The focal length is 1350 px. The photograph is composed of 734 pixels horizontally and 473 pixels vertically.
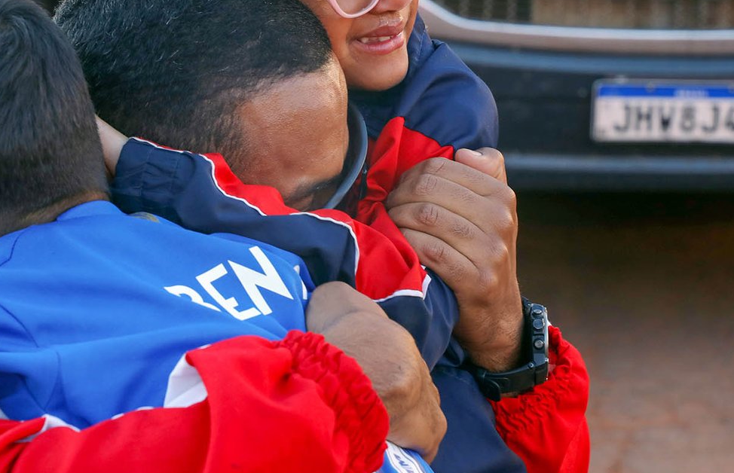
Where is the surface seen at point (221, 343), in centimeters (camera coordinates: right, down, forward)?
(-12, 9, 113)

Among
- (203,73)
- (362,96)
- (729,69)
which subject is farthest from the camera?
(729,69)

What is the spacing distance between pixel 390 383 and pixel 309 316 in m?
0.10

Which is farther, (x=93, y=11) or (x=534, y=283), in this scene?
(x=534, y=283)

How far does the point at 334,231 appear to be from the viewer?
132 cm

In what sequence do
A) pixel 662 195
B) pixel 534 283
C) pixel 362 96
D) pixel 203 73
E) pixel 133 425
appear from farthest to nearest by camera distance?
pixel 662 195, pixel 534 283, pixel 362 96, pixel 203 73, pixel 133 425

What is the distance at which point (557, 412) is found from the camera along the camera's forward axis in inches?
61.8

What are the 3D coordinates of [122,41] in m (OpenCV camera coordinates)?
(-0.26, -0.21, 1.41)

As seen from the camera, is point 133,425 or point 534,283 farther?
point 534,283

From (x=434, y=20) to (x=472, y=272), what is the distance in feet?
7.27

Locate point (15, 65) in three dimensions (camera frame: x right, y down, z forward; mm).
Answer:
(-323, -157, 1221)

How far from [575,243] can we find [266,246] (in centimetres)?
344

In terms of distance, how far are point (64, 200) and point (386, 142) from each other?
44 cm

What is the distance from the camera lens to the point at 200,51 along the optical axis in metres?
1.37

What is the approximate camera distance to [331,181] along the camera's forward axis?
1.44 m

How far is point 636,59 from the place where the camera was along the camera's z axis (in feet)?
11.7

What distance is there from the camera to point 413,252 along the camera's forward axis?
1.42 m

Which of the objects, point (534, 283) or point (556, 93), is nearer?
point (556, 93)

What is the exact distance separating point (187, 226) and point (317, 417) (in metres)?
0.28

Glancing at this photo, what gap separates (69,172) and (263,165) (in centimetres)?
21

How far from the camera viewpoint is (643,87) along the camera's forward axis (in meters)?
3.55

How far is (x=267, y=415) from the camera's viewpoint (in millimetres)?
1087
